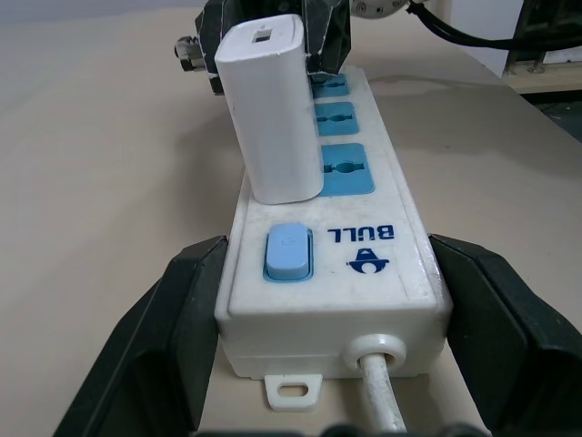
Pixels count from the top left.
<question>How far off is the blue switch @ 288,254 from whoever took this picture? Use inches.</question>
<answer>3.5 inches</answer>
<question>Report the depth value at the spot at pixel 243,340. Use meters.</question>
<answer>0.088 meters</answer>
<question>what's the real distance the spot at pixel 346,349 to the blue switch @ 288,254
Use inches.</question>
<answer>1.1 inches</answer>
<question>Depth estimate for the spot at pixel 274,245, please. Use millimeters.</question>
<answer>93 millimeters</answer>
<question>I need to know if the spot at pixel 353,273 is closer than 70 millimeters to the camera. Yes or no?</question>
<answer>no</answer>
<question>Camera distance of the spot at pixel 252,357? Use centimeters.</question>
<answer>9.3 centimeters</answer>
